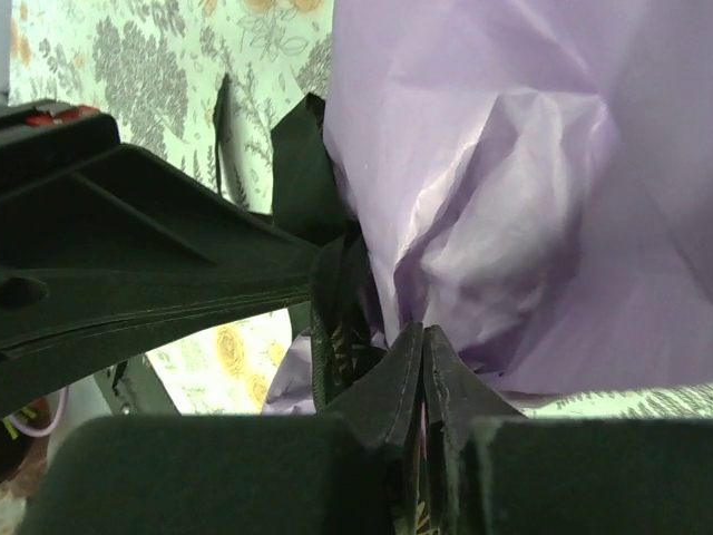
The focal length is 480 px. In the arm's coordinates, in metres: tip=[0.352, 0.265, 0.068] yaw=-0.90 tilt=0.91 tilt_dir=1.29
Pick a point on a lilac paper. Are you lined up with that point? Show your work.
Lilac paper: pixel (676, 166)
Spot straight below the gripper: (518, 295)
Offset right in the image ≈ 0.059 m
Offset up in the image ≈ 0.049 m
Image right, in the arm's axes = (cos(yaw), sin(yaw)) = (cos(-0.90), sin(-0.90)) = (0.622, -0.783)
Image up, in the arm's axes = (-sin(yaw), cos(yaw)) = (0.783, 0.622)
Move = offset right × image right + offset up × image up = 0.059 × (0.622, -0.783) + 0.049 × (0.783, 0.622) = (0.075, -0.016) m
Target = tip + move = (0.352, 0.265) + (0.075, -0.016) = (0.427, 0.249) m
Distance to move = √(0.075² + (-0.016)²) = 0.077 m
Lined up (within 0.02 m)? 0.077 ≥ 0.02, so no
